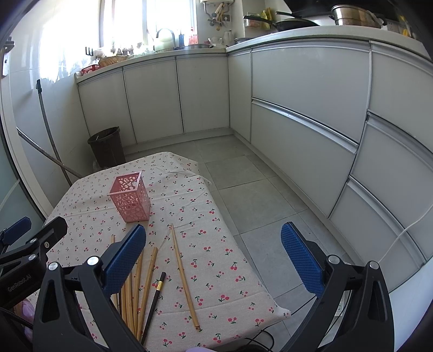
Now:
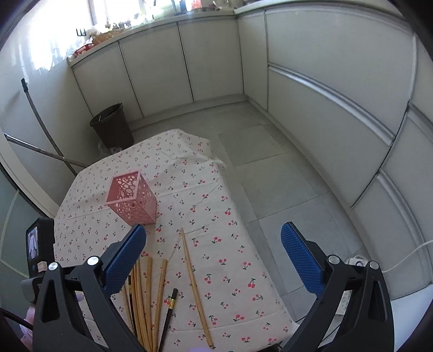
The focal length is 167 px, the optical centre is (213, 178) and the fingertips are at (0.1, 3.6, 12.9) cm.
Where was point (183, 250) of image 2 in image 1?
[172, 240]
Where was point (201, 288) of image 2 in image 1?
[188, 272]
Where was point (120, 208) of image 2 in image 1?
[120, 200]
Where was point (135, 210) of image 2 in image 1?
[133, 204]
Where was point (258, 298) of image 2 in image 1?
[241, 279]
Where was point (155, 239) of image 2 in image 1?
[147, 232]
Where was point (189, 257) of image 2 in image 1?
[177, 246]
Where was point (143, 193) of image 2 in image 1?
[142, 192]
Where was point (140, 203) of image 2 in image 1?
[139, 197]
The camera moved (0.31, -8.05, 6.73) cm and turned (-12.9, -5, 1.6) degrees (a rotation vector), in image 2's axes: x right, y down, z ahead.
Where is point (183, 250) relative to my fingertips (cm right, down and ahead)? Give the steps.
Match in image 1: (172, 240)
Lens distortion: small
Without the rotation = (172, 240) rotated by (12.9, 5, -1.6) degrees = (190, 200)
Shift in y = 200 − 250 = -50 px
Pixels from centre = 200 − 178 = 22 px
Depth = (focal length × move down − pixels from centre × move ahead) ÷ shift = (167 × (-8.05) − 22 × 6.73) ÷ (-50) = (-1344.35 − 148.06) ÷ (-50) = -1492.41 ÷ (-50) = 29.8 cm
Right of the camera ≈ -5.9 cm
Down from the camera ≈ 13.8 cm
From the fingertips = (right, down, depth) − fingertips = (-5.9, 13.8, 29.8) − (0.1, 3.6, 12.9) = (-6.0, 10.2, 16.9) cm
Between the fingers? no
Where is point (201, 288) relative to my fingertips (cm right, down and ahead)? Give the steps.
Match in image 1: (188, 272)
Lens distortion: too large to triangulate
Depth ≈ 24.3 cm
Right of the camera ≈ -2.1 cm
Down from the camera ≈ 19.0 cm
From the fingertips = (right, down, depth) − fingertips = (-2.1, 19.0, 24.3) − (0.1, 3.6, 12.9) = (-2.2, 15.4, 11.4) cm
Between the fingers? no
